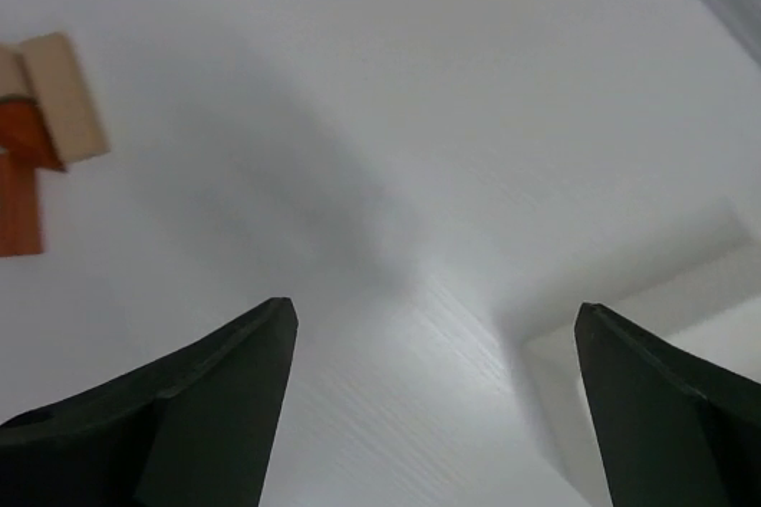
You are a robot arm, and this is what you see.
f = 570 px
From where the picture was taken, the tan cube at (49,58) is about thirty-four centimetres away.
Measured along its longest side, the tan cube at (49,58) is about eight centimetres.
